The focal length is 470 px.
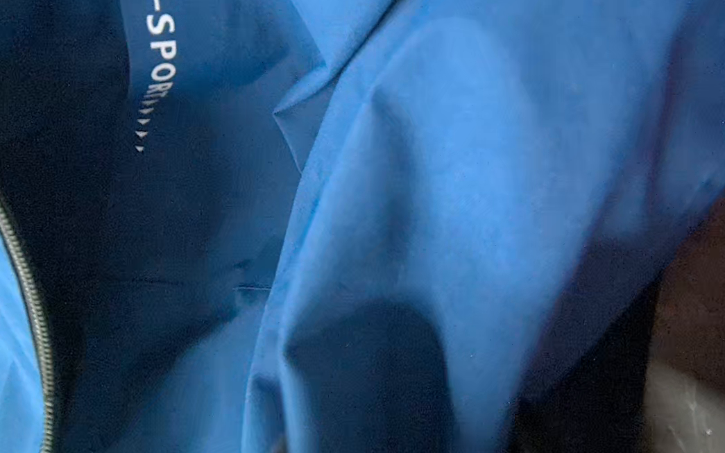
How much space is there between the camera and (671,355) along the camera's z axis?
13.5 cm

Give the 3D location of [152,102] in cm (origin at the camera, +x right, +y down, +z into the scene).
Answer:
(-7.5, -4.3, 17.8)

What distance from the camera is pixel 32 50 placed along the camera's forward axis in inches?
5.70

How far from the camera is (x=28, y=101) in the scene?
0.513ft

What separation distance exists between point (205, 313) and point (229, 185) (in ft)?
0.180

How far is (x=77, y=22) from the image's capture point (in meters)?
0.147

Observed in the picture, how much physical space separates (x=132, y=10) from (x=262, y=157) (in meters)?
0.067

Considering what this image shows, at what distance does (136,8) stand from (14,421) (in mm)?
145

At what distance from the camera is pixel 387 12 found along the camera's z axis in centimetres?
12.0

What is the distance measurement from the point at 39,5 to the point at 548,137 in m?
0.143

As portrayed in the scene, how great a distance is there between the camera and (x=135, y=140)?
190 millimetres

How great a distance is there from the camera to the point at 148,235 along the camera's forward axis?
0.698 feet

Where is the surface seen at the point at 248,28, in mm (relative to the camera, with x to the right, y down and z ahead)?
(-38, -63, 158)

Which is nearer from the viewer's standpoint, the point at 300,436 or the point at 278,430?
the point at 300,436

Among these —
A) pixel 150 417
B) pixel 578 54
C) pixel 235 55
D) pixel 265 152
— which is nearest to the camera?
pixel 578 54

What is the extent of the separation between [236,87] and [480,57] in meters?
0.130

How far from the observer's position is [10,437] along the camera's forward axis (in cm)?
19.6

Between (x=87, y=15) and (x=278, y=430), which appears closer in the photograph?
(x=278, y=430)

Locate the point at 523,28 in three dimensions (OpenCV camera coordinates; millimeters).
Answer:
(25, -29, 67)

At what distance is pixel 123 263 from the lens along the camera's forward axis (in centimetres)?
22.0

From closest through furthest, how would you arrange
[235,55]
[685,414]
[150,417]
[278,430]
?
[278,430]
[685,414]
[235,55]
[150,417]

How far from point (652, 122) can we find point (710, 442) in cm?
10.9

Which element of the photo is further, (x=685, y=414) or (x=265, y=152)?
(x=265, y=152)
